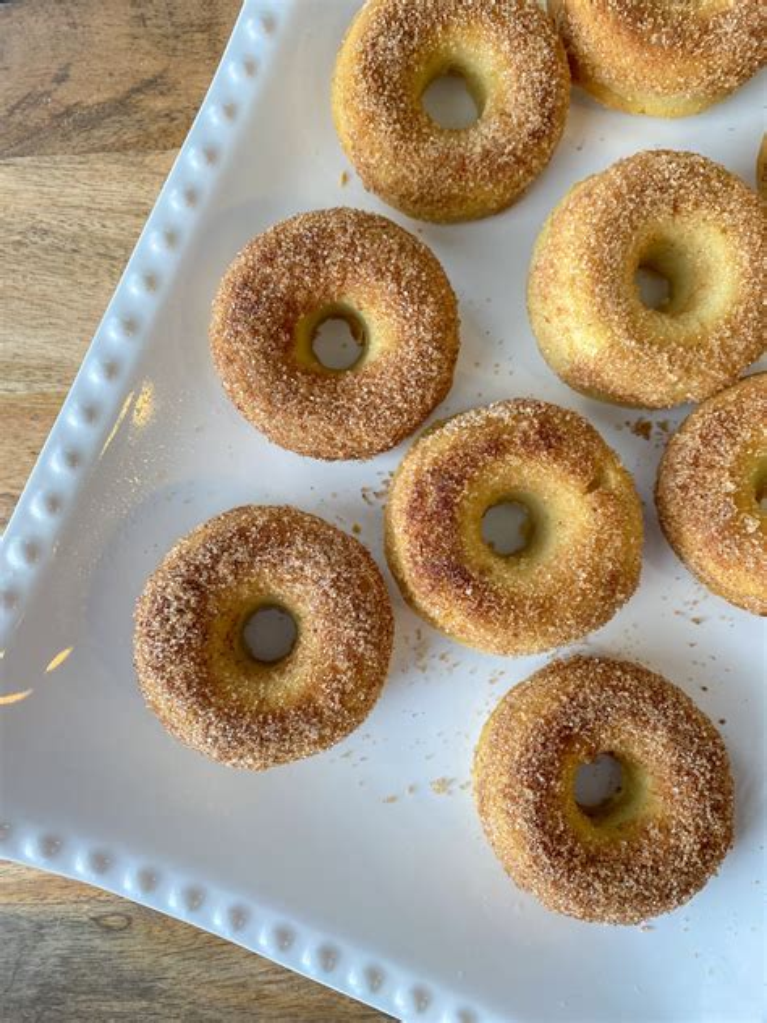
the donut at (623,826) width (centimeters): 7.7
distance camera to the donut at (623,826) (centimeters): 38.9
